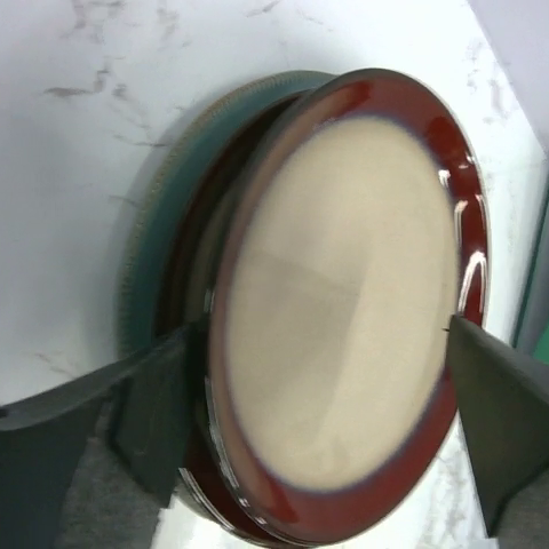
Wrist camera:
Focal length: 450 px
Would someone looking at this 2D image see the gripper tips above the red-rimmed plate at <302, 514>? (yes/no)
yes
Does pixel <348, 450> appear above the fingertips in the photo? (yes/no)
no
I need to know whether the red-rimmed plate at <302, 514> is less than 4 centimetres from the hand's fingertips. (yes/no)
no
